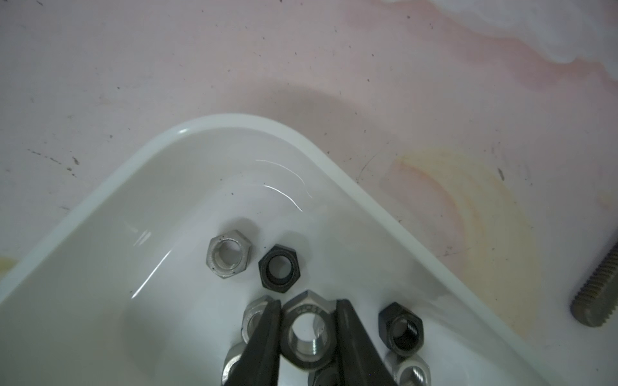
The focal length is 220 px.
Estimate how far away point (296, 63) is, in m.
0.164
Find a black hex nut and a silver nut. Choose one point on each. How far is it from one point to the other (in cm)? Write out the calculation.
Black hex nut: at (400, 325), depth ≈ 13.5 cm
Silver nut: at (226, 270), depth ≈ 13.0 cm
Offset across the image ≈ 11.2 cm
Depth offset = 13.5 - 13.0 = 0.5 cm
Straight-line distance = sqrt(offset across the image^2 + depth offset^2) = sqrt(11.2^2 + 0.5^2) = 11.2 cm
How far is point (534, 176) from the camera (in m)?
0.169
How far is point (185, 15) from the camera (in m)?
0.161
